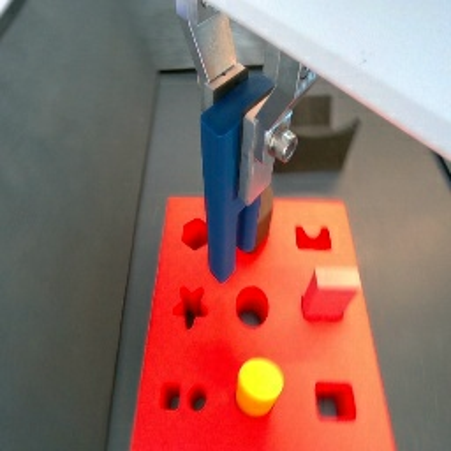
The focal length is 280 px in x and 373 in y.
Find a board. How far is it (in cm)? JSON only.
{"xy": [288, 354], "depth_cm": 27.4}
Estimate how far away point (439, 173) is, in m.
0.45
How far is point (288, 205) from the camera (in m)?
0.36
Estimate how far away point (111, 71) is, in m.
0.46
